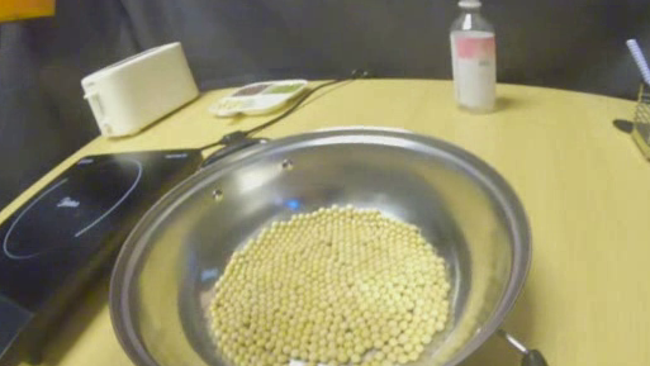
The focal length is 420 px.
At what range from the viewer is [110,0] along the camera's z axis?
798mm

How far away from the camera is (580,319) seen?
22.7 cm

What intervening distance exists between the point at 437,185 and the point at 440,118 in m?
0.27

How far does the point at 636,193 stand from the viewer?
0.34 metres

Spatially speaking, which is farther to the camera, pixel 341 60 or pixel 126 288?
pixel 341 60

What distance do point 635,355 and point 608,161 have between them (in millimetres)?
298

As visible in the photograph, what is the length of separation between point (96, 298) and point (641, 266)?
0.49 metres

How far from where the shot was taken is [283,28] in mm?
771

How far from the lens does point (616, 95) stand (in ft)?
1.92

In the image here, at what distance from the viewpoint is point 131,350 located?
18.9 cm

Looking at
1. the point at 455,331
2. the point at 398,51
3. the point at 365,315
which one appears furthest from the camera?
the point at 398,51

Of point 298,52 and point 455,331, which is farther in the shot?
point 298,52

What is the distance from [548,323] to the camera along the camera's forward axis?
0.23 meters

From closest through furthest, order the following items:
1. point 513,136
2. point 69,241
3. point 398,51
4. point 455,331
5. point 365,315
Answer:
point 455,331, point 365,315, point 69,241, point 513,136, point 398,51

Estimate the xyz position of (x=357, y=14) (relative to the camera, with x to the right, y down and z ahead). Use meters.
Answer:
(0.055, -0.366, 0.703)

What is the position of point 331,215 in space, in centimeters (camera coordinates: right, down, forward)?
(0.5, 3.2, 34.5)

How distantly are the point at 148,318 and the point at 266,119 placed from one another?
45.9cm

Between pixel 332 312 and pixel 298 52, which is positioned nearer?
pixel 332 312

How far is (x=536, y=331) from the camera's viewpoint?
227mm

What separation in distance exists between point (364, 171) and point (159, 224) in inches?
6.89

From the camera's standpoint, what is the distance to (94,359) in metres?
0.26

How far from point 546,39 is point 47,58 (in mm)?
950

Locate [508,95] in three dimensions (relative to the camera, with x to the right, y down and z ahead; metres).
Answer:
(0.296, -0.179, 0.612)
